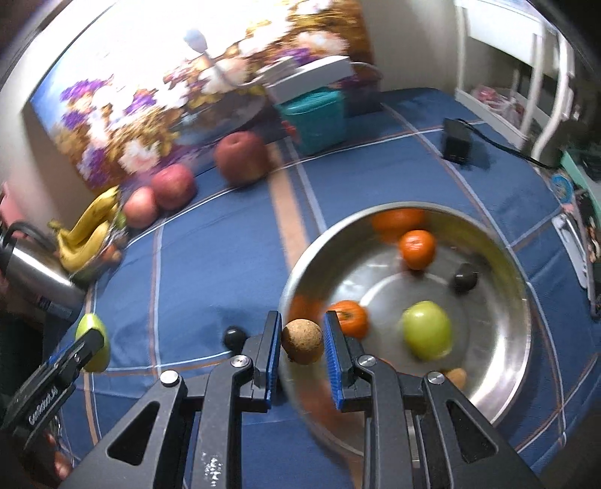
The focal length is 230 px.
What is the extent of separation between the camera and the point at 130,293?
290 mm

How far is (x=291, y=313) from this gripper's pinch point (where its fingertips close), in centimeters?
6.2

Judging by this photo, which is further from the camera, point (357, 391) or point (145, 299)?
point (145, 299)

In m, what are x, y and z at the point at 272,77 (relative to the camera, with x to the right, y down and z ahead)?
(-0.034, -0.231, 0.226)

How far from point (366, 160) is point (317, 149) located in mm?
74

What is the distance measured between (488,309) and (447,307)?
0.155ft

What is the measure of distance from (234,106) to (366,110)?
22.8 centimetres

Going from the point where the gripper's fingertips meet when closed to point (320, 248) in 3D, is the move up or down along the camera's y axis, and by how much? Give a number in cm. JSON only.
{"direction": "up", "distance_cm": 4.6}

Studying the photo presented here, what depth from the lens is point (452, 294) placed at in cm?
18.5

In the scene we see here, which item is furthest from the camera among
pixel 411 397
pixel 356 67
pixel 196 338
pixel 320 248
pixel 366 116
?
pixel 366 116

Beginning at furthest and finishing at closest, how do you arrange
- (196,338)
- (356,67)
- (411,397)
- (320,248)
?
(356,67) > (196,338) > (320,248) > (411,397)

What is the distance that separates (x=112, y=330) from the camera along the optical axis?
26.9cm

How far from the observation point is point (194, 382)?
0.237 ft

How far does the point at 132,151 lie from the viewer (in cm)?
29.7

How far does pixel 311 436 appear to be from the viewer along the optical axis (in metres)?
0.159

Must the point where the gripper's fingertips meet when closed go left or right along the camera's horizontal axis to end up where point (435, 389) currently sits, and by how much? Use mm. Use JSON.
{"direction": "right", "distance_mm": 46}

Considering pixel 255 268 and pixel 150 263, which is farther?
pixel 150 263

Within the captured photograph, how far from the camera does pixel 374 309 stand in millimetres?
201

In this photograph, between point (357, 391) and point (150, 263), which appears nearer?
point (357, 391)

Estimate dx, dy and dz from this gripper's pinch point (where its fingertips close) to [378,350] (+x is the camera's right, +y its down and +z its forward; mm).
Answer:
(69, 44, 55)

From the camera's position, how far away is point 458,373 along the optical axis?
13.6 cm

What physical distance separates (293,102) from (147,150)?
265 mm

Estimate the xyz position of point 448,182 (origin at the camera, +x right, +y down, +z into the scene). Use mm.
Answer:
(192, -98, 240)

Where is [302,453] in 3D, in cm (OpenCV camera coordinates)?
(0.3, 17.4, 15.2)

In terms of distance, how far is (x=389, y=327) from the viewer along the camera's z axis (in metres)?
0.190

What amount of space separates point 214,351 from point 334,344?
6.86 inches

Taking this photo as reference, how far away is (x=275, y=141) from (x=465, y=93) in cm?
47.0
